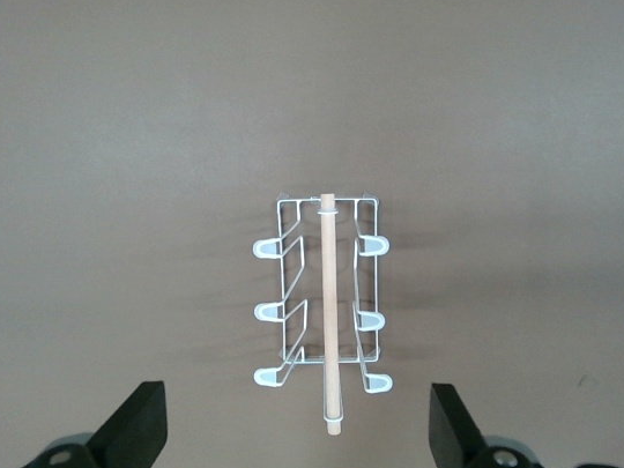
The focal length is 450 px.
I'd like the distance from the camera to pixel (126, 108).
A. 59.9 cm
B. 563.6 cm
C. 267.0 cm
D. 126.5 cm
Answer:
A.
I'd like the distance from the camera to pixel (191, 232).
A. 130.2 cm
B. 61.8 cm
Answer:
B.
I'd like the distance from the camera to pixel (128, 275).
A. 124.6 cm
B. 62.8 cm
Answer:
B.
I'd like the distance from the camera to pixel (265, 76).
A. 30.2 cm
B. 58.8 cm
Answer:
B.
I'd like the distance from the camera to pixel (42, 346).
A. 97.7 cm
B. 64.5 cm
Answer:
B.
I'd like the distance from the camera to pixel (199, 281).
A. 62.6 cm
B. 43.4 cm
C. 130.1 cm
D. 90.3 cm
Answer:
A.
